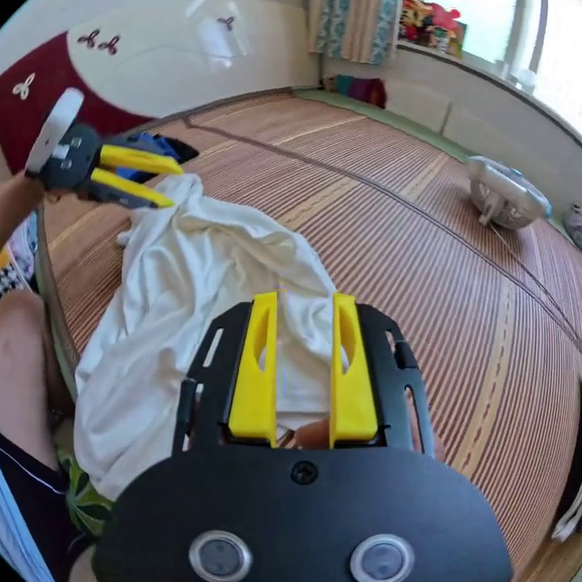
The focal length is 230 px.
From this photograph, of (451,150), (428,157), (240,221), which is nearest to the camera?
(240,221)

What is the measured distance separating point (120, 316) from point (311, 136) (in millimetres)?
823

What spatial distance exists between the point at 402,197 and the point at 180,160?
0.66 metres

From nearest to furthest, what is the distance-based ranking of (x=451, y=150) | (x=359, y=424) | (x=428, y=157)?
(x=359, y=424) < (x=428, y=157) < (x=451, y=150)

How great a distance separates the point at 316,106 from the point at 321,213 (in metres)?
1.05

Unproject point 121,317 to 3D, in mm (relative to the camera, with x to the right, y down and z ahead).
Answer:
(-275, 41, 308)

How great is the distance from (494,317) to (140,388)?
609 mm

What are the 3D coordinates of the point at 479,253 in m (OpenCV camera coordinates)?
(0.449, -0.093, 0.424)

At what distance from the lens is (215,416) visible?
6.2 cm

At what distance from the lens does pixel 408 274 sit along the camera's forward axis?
0.37m

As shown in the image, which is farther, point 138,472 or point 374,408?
point 138,472

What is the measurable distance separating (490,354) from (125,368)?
58.0cm

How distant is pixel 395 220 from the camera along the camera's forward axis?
0.45 meters

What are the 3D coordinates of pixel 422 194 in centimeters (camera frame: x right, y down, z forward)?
(36.8, -27.8, 54.1)

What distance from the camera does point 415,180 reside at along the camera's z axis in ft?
1.92

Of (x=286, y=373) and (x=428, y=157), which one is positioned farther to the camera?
(x=428, y=157)

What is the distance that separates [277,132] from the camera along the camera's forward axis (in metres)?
0.74

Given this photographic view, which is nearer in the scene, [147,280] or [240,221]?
[147,280]

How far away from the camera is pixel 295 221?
428 millimetres

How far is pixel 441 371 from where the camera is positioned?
272mm

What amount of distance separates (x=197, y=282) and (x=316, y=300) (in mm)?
189

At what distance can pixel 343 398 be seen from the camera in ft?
0.22

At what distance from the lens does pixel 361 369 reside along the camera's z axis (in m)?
0.07
